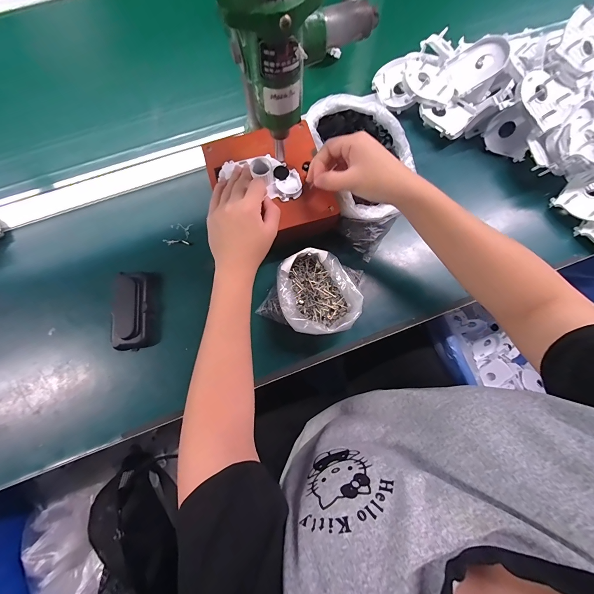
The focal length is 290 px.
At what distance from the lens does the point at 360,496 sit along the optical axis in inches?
9.54

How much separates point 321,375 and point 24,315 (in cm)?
48.6

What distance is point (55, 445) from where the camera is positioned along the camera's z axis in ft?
1.19

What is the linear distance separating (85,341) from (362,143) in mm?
438

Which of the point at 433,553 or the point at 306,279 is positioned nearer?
the point at 433,553

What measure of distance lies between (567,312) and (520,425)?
0.462 ft

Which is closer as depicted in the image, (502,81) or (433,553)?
(433,553)

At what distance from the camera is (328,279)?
1.243ft

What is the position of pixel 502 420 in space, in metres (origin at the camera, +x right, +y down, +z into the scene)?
(0.177, 0.107, 0.247)

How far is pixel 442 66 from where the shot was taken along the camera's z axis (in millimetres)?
466

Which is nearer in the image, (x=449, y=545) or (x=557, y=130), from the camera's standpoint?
(x=449, y=545)

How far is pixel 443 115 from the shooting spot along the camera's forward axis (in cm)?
46.6

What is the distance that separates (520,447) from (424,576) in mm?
119

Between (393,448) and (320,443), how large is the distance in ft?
0.28

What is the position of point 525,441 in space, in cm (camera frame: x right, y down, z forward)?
(18.1, 11.4, 22.7)

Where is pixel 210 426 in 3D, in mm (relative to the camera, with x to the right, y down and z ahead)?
(-86, 129, 285)

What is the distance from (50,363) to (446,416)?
0.49 metres

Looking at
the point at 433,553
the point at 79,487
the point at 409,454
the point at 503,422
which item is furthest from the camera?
the point at 79,487

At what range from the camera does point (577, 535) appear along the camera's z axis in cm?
17.1

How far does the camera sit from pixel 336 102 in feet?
1.38

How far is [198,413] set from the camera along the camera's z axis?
0.29 m

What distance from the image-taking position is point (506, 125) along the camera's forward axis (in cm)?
44.3

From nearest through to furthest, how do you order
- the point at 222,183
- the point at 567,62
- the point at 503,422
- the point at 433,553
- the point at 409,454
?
the point at 433,553, the point at 503,422, the point at 409,454, the point at 222,183, the point at 567,62
